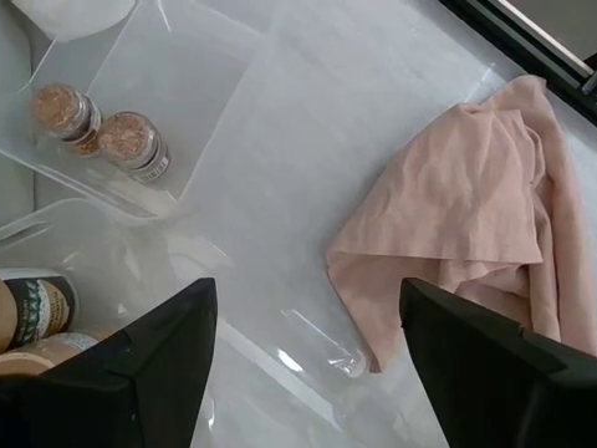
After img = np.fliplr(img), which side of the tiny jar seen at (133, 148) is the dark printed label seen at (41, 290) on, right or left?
right
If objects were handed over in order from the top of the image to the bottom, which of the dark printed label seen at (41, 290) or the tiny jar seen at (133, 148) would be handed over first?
the tiny jar
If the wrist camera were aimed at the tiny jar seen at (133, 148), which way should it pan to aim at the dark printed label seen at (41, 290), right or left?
left
